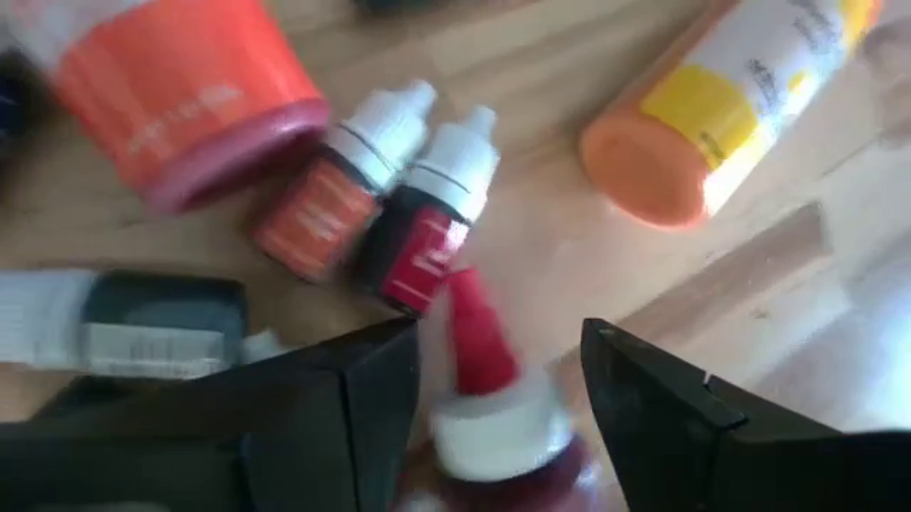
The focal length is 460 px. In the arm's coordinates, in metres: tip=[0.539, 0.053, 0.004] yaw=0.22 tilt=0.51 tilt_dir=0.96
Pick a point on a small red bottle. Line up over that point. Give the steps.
Small red bottle: at (484, 391)
Where the gripper would land: (499, 331)
Offset right in the image ≈ -0.012 m
Offset up in the image ≈ -0.009 m
Image right, in the arm's axes = (cos(yaw), sin(yaw)) = (cos(0.22), sin(0.22)) = (0.976, 0.218)
Image up, in the arm's axes = (-sin(yaw), cos(yaw)) = (-0.218, 0.976)
Move = offset right * image right + offset up * image up = -0.012 * (0.976, 0.218) + (-0.009) * (-0.218, 0.976) = (-0.010, -0.011) m
Target = tip + move = (0.539, 0.053) + (-0.010, -0.011) = (0.529, 0.042) m
Distance to move = sqrt((-0.010)^2 + (-0.011)^2) = 0.015 m
Already lined up (within 0.02 m)? 0.015 < 0.02, so yes
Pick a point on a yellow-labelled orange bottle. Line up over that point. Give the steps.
Yellow-labelled orange bottle: at (726, 98)
Where the gripper would land: (499, 331)
Offset right in the image ≈ 0.033 m
Offset up in the image ≈ 0.050 m
Image right, in the arm's axes = (cos(yaw), sin(yaw)) = (cos(0.22), sin(0.22)) = (0.976, 0.218)
Image up, in the arm's axes = (-sin(yaw), cos(yaw)) = (-0.218, 0.976)
Move = offset right * image right + offset up * image up = 0.033 * (0.976, 0.218) + 0.050 * (-0.218, 0.976) = (0.021, 0.056) m
Target = tip + move = (0.539, 0.053) + (0.021, 0.056) = (0.560, 0.109) m
Distance to move = sqrt(0.021^2 + 0.056^2) = 0.060 m
Already lined up (within 0.02 m)? 0.060 >= 0.02, so no
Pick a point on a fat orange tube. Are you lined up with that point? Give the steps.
Fat orange tube: at (662, 157)
Where the gripper would land: (499, 331)
Offset right in the image ≈ 0.024 m
Offset up in the image ≈ 0.040 m
Image right, in the arm's axes = (cos(yaw), sin(yaw)) = (cos(0.22), sin(0.22)) = (0.976, 0.218)
Image up, in the arm's axes = (-sin(yaw), cos(yaw)) = (-0.218, 0.976)
Move = offset right * image right + offset up * image up = 0.024 * (0.976, 0.218) + 0.040 * (-0.218, 0.976) = (0.015, 0.044) m
Target = tip + move = (0.539, 0.053) + (0.015, 0.044) = (0.554, 0.097) m
Distance to move = sqrt(0.015^2 + 0.044^2) = 0.046 m
Lined up (within 0.02 m)? 0.046 >= 0.02, so no
